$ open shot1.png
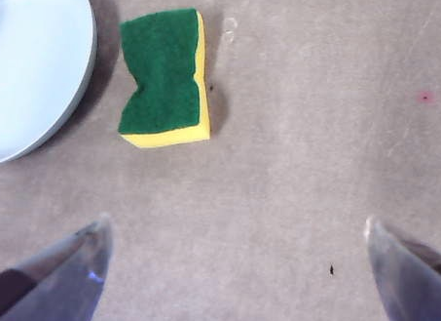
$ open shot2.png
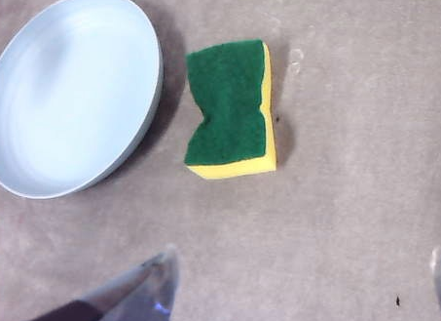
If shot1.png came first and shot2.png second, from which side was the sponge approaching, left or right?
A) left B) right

A

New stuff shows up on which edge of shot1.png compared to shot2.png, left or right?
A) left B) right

B

